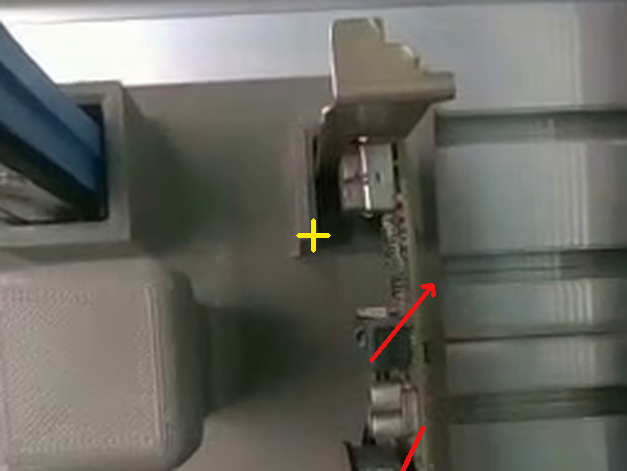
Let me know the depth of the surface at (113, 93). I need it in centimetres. 23.3 cm
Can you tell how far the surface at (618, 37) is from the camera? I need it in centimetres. 28.0 cm
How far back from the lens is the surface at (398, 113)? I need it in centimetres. 16.3 cm
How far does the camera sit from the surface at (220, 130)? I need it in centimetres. 27.3 cm
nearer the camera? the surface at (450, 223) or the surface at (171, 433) The surface at (171, 433)
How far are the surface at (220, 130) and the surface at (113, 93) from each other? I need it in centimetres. 4.5 cm
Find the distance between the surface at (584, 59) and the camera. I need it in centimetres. 28.0 cm
